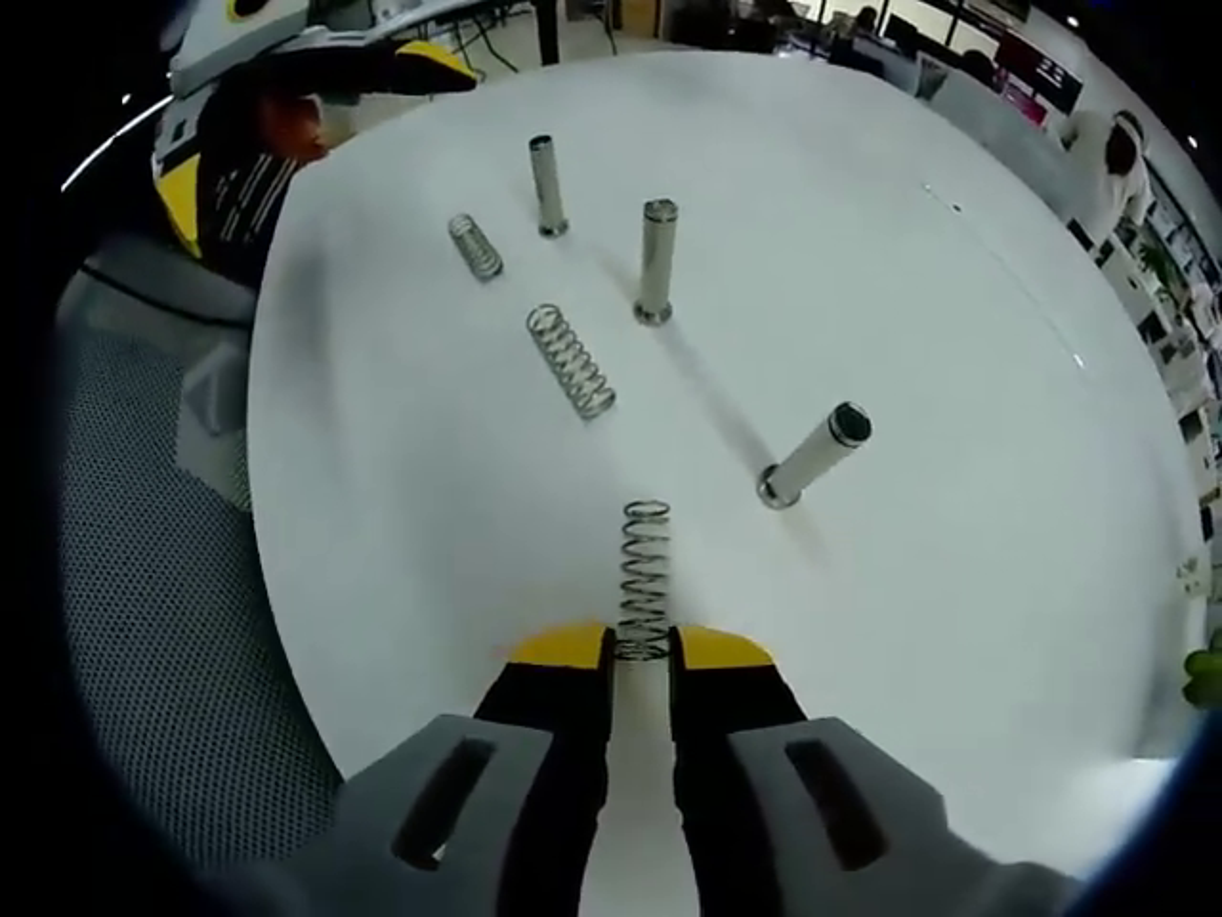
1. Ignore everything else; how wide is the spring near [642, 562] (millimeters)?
16 millimeters.
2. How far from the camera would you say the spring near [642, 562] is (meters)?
0.132 meters.
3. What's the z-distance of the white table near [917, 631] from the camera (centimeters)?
11.8 centimeters.
